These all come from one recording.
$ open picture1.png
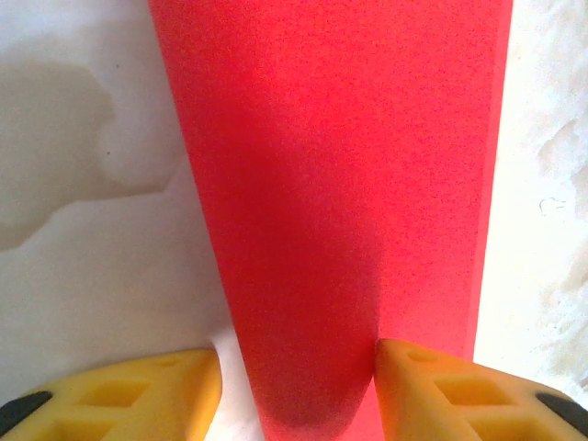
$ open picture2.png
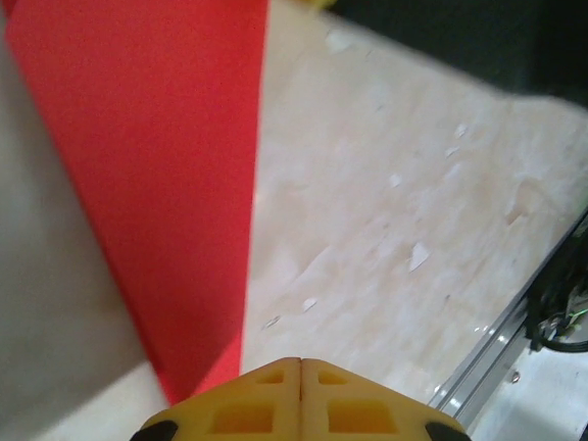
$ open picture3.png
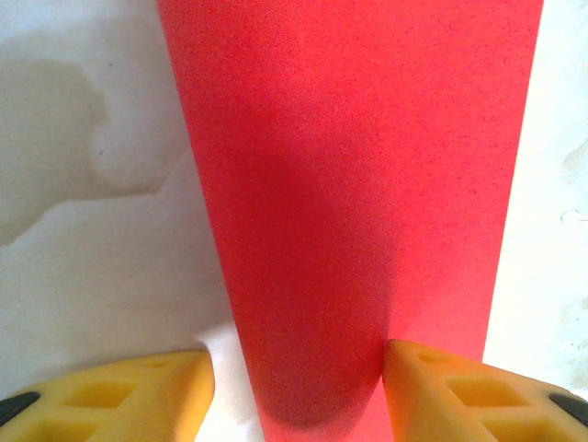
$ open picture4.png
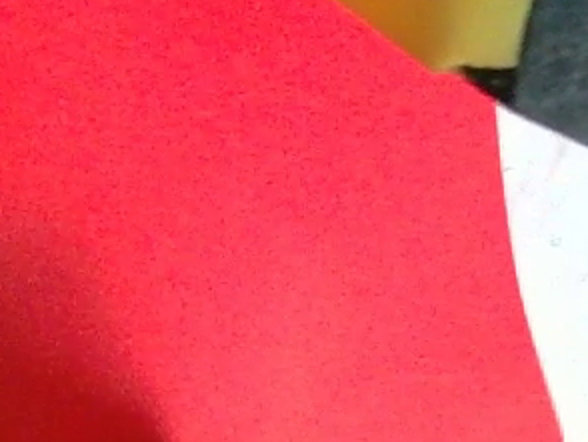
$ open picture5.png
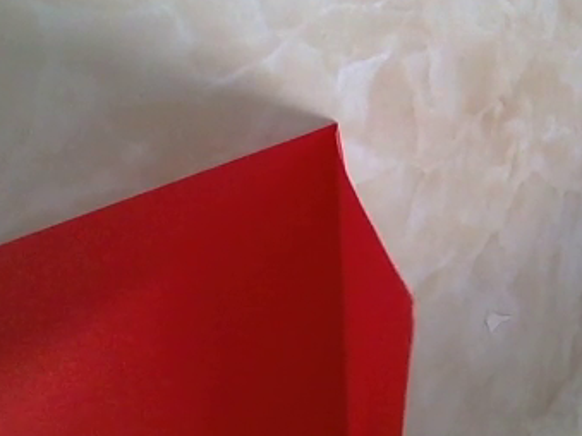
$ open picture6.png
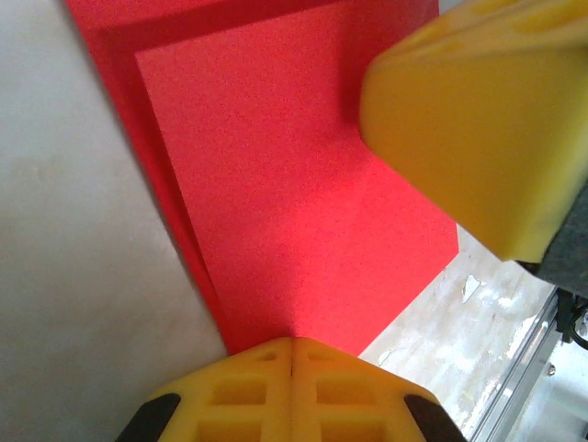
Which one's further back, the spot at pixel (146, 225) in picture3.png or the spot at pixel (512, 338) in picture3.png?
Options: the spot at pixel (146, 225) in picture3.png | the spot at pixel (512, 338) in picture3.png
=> the spot at pixel (512, 338) in picture3.png
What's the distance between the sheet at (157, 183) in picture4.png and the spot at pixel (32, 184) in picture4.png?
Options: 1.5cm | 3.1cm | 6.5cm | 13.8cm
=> 1.5cm
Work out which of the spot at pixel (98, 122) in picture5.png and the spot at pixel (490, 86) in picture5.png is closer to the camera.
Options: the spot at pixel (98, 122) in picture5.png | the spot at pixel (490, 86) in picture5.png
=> the spot at pixel (98, 122) in picture5.png
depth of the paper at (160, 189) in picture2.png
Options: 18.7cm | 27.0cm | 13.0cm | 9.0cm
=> 9.0cm
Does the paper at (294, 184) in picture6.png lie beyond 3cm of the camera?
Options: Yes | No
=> Yes
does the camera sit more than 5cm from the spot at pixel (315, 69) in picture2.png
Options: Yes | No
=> Yes
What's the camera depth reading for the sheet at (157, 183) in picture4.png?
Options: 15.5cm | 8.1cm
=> 8.1cm
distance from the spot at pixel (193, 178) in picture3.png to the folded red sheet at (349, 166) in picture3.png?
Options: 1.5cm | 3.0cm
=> 3.0cm
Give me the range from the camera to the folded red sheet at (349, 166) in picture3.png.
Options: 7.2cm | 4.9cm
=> 7.2cm
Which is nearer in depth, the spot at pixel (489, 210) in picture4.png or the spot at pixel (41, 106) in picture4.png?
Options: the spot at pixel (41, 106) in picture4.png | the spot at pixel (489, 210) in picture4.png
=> the spot at pixel (41, 106) in picture4.png
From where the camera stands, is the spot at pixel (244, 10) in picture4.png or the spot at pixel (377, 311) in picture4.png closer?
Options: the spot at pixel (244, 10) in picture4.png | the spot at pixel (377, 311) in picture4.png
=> the spot at pixel (244, 10) in picture4.png
